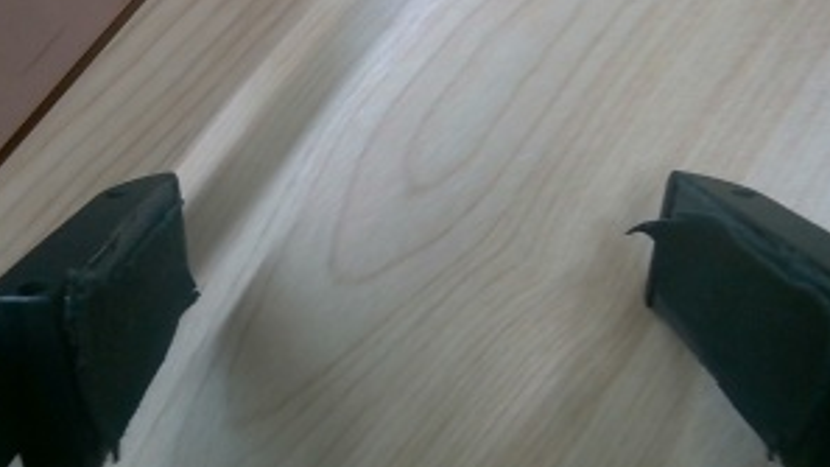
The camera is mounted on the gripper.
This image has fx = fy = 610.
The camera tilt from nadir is 18 degrees.
